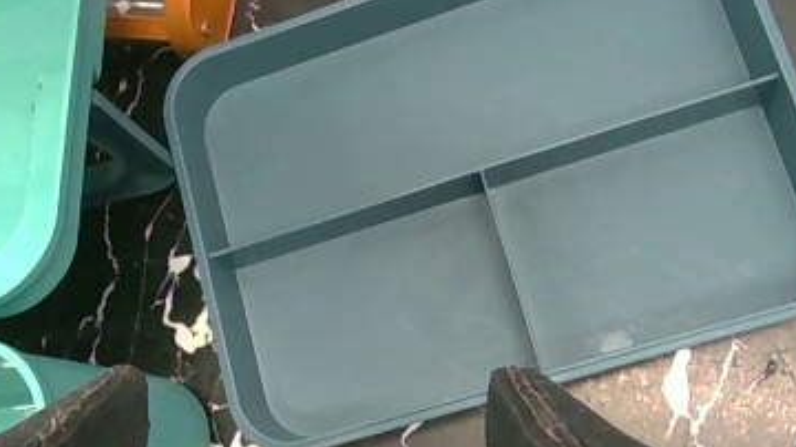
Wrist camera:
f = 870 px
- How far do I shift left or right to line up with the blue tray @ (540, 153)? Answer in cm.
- 7.4 cm to the right
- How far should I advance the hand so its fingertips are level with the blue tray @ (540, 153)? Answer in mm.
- about 148 mm
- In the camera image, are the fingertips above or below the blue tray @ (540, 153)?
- below
